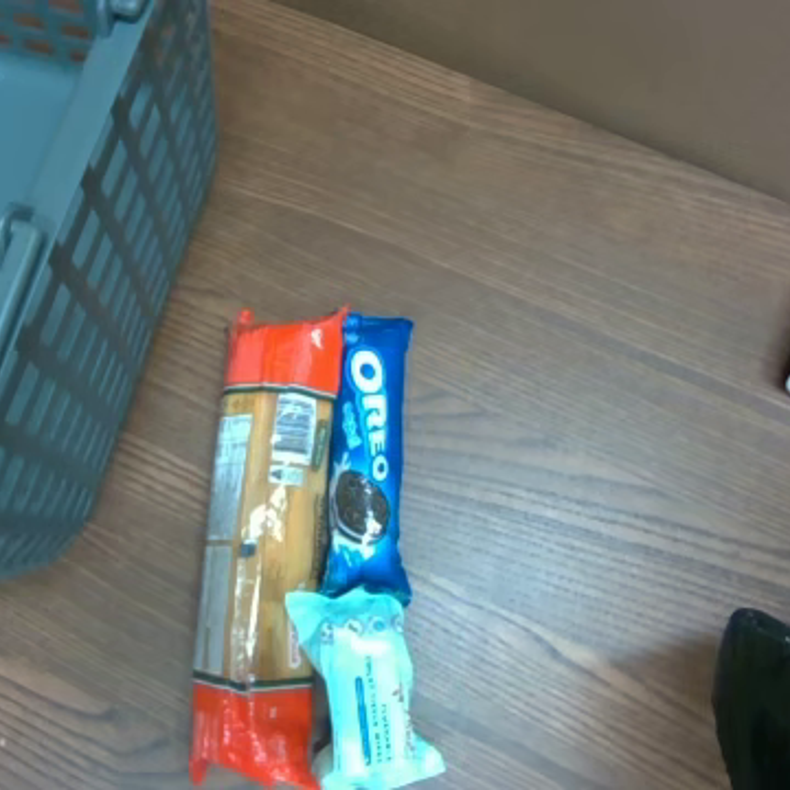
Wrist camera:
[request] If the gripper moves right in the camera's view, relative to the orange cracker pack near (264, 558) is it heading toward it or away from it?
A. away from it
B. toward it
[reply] A. away from it
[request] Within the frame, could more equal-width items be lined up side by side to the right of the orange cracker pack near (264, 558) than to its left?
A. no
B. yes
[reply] B. yes
